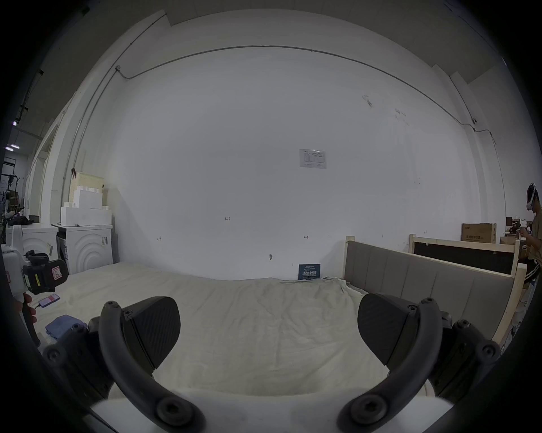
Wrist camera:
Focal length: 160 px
Point <397, 133> is at a depth of 1.27 m.
The estimated distance from point <206, 236> to point <397, 133> is 2.21 m.
From the viewpoint of this photo, point <183, 87> is 1.19 m away.
Looking through the camera, point <396, 246> is about 1.23 m away.
